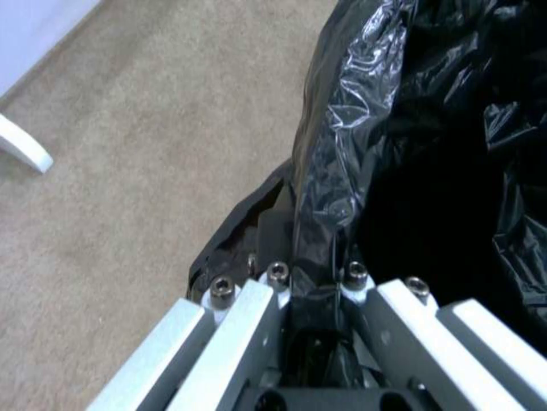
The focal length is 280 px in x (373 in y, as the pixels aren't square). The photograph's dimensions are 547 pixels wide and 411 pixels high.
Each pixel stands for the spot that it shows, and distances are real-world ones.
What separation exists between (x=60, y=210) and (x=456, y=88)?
0.565 meters

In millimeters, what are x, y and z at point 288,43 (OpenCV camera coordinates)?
(36, -317, 727)

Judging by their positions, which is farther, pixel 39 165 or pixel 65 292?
pixel 39 165

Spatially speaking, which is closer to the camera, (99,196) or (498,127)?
(498,127)

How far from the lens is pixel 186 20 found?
0.703 metres

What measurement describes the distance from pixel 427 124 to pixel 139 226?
0.451 m

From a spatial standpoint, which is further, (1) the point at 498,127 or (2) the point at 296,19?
(2) the point at 296,19

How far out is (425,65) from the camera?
0.540 ft

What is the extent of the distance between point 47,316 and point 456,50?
54.0cm

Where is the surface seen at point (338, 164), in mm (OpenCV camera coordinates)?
(24, -11, 103)

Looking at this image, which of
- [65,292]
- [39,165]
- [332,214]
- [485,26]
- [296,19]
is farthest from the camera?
[296,19]

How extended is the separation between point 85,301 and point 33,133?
283mm

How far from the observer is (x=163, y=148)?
545mm

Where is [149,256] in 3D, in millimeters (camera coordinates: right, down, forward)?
(-209, 65, 459)

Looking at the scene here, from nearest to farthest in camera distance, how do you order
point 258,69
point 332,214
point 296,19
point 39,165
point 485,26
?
point 332,214
point 485,26
point 39,165
point 258,69
point 296,19

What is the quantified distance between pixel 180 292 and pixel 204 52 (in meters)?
0.440

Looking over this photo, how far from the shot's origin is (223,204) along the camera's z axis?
518 mm

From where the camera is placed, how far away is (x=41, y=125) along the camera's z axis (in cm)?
52.2

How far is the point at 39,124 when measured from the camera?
0.522 metres

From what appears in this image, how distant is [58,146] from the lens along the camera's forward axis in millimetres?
511

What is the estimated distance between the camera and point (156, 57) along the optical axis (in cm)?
63.6

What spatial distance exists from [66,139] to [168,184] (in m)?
0.206

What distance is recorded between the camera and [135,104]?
0.576 m
